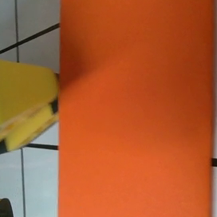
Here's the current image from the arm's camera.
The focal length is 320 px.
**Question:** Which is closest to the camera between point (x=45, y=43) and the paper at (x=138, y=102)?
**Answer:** the paper at (x=138, y=102)

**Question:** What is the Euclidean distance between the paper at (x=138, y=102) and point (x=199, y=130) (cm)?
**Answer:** approximately 4.0 cm

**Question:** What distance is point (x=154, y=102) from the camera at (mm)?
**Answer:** approximately 174 mm

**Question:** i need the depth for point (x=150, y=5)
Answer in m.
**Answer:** approximately 0.173 m

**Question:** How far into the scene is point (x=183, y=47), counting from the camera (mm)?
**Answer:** approximately 160 mm

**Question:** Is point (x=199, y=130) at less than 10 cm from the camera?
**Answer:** nope

